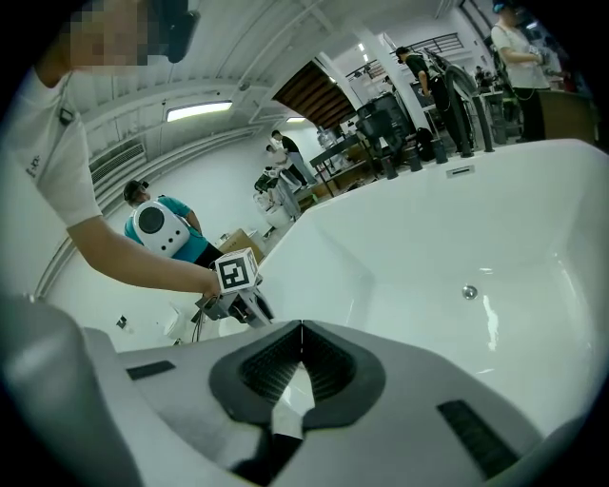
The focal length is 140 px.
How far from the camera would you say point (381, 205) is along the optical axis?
53.6 cm

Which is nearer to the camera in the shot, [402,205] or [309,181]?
[402,205]

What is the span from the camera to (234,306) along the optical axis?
0.259 metres

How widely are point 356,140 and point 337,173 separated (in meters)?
0.772

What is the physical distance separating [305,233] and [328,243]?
0.446 ft

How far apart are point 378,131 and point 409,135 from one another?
0.962 meters

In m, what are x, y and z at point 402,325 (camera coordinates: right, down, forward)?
(0.387, 0.304, 0.482)

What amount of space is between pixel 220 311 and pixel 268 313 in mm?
109

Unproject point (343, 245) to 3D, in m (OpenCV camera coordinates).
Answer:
(0.200, -0.025, 0.747)

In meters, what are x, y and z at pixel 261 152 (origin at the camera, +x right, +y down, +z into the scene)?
(-1.253, -2.731, 3.468)

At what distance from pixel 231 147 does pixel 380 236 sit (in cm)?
392.8

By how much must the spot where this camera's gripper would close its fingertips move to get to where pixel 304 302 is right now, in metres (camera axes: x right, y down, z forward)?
(-0.003, 0.177, 0.506)

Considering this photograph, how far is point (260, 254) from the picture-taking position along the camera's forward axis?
2.386 m

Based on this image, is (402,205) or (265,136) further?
(265,136)

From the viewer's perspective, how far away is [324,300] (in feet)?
2.156

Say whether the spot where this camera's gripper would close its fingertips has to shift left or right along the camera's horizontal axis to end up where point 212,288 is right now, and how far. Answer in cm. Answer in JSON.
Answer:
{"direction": "left", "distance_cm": 18.2}

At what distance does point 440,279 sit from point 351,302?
0.429 meters

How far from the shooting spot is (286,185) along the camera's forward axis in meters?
2.816

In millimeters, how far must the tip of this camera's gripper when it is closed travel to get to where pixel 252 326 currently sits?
211

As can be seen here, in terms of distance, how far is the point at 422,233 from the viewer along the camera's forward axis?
1.618 feet

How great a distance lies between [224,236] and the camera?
244.9cm

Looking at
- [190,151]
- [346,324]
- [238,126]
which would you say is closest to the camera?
[346,324]

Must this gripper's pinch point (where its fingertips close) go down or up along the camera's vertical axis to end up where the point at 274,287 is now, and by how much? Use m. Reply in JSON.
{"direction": "down", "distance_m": 0.099}

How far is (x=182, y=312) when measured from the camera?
1.777 metres

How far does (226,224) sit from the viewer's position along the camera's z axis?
265.4cm

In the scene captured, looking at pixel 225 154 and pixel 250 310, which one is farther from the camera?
pixel 225 154

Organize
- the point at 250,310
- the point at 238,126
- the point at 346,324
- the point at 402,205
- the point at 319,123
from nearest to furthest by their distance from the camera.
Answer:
the point at 250,310 → the point at 402,205 → the point at 346,324 → the point at 238,126 → the point at 319,123
